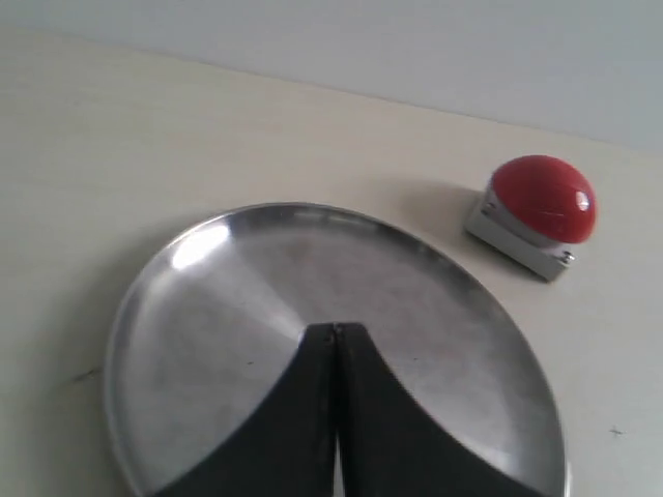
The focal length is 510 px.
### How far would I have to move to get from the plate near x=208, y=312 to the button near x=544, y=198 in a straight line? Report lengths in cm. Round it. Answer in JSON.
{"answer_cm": 26}

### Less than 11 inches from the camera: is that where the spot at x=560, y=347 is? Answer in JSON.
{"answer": false}

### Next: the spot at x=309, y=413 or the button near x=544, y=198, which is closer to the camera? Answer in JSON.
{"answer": "spot at x=309, y=413"}

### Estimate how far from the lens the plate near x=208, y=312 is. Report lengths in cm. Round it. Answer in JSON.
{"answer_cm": 30}

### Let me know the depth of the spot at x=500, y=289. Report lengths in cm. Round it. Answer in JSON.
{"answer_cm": 40}

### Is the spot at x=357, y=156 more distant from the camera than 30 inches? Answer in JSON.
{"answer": false}

